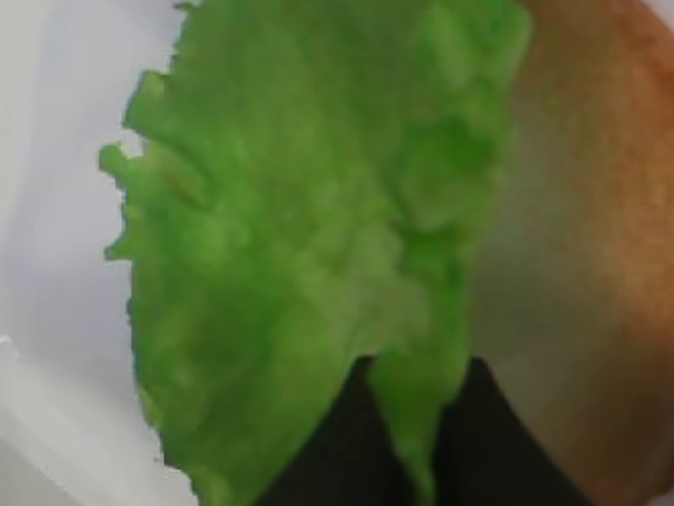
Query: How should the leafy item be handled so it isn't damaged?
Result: Grip it lightly to avoid tearing
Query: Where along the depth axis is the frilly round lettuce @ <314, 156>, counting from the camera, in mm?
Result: 144 mm
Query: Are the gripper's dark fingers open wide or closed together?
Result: Closed, or nearly so
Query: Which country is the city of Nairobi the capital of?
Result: Nairobi is the capital of Kenya.
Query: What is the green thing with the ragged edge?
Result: A lettuce leaf
